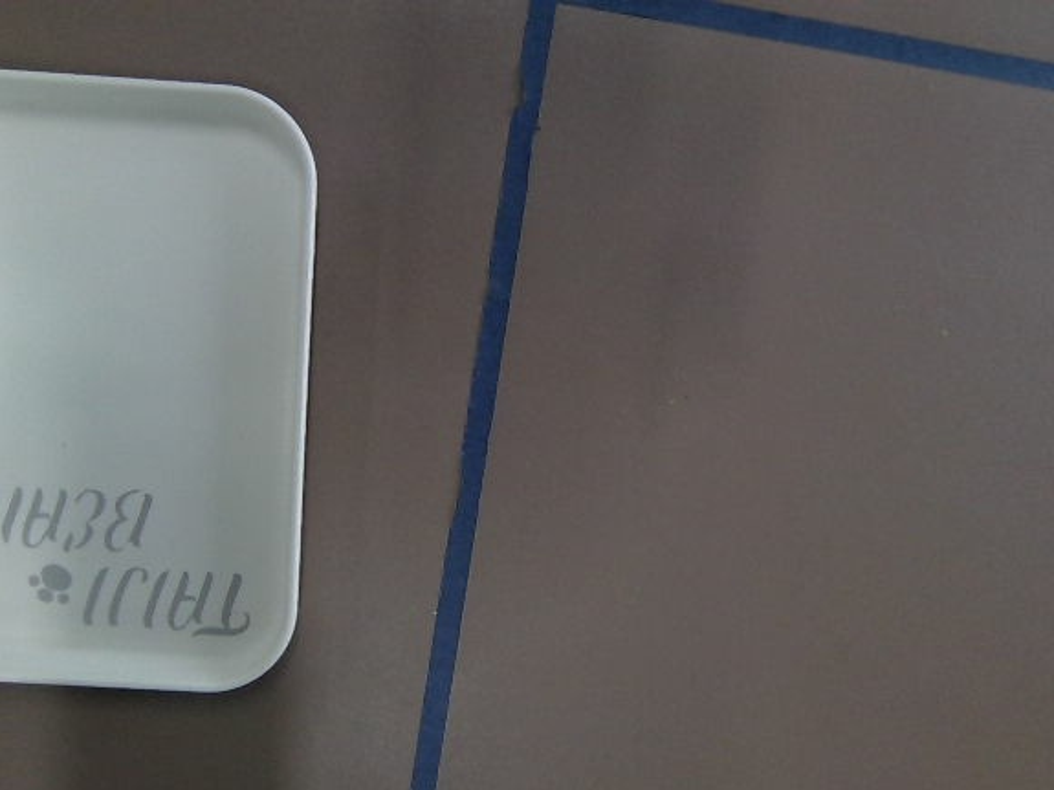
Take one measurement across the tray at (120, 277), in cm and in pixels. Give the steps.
Physical span ≈ 22.9 cm
Edge pixels: (76, 685), (101, 77)
Span in the image = √((101 − 76)² + (685 − 77)²) = 609 px
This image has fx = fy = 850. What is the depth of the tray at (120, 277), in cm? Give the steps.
Distance = focal length × physical span ÷ span in the image = 850 × 22.9 ÷ 609 = 32.0 cm
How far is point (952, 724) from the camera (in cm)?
35.2
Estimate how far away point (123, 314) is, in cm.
32.0
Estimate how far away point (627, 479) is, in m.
0.336
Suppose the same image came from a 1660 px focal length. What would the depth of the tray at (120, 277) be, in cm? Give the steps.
Distance = focal length × physical span ÷ span in the image = 1660 × 22.9 ÷ 609 = 62.4 cm
